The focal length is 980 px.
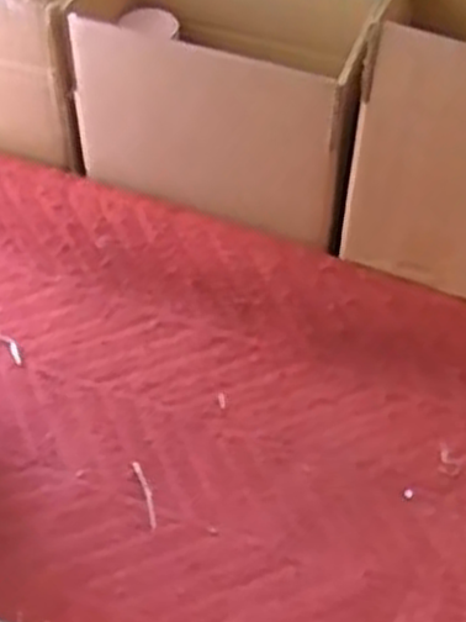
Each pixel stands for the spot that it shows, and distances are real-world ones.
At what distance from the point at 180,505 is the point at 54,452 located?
12.9 centimetres

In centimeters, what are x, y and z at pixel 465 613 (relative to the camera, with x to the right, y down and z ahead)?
(19.4, 25.3, 79.4)

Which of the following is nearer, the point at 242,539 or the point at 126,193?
the point at 242,539

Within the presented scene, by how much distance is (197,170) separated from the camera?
1.006m

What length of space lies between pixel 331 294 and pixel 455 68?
259mm

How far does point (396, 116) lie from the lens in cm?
85.5

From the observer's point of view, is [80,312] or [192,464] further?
[80,312]

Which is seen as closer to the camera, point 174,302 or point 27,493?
point 27,493

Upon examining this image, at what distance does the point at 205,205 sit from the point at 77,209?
13.1 centimetres

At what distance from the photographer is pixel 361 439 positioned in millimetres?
911

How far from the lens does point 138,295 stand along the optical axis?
3.279ft

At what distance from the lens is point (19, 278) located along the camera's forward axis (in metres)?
1.038

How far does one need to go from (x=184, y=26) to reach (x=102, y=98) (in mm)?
145

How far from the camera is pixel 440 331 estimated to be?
0.955 m

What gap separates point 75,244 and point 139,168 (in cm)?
10.4

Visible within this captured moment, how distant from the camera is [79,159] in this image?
1.054 metres

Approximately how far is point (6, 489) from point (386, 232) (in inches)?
16.84

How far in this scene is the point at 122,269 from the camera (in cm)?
100.0

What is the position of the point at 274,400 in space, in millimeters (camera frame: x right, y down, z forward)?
(40, 87, 943)

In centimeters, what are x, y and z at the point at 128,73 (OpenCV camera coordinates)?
(-9.8, -22.3, 95.1)

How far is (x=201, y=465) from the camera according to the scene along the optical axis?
0.895m
